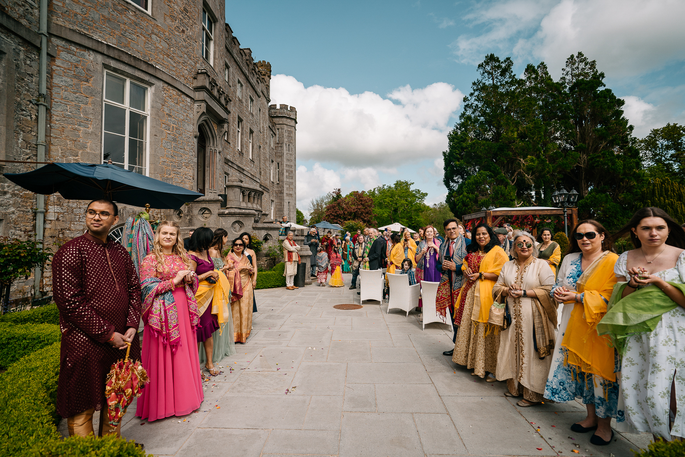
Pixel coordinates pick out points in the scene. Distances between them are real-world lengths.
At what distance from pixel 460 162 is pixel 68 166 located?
29.4 metres

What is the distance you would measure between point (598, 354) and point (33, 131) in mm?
11240

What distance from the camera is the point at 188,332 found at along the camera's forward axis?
3.31 metres

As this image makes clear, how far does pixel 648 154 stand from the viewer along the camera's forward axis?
3038 centimetres

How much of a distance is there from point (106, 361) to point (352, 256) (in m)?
11.1

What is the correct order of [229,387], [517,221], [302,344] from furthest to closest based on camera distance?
[517,221], [302,344], [229,387]

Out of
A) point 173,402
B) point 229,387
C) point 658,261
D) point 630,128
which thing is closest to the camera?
point 658,261

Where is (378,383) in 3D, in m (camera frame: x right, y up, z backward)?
(0.45, -1.95, -3.86)

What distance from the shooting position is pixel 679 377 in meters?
2.23

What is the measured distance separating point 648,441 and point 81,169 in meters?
6.21

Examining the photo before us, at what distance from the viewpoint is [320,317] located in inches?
282

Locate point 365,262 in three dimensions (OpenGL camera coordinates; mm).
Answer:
(806, -1206, -10773)

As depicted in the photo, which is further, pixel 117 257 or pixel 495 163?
pixel 495 163

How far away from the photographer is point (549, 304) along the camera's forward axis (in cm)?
338

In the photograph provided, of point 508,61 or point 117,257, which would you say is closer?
point 117,257

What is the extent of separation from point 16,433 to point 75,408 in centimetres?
31

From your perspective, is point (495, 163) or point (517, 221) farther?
point (495, 163)

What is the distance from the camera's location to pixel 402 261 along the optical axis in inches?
334

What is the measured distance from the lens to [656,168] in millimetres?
27688

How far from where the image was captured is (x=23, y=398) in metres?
2.54

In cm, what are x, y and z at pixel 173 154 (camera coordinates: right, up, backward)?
(-576, 251, -1049)

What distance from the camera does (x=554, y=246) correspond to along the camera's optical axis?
239 inches

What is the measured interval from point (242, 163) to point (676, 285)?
18171 mm
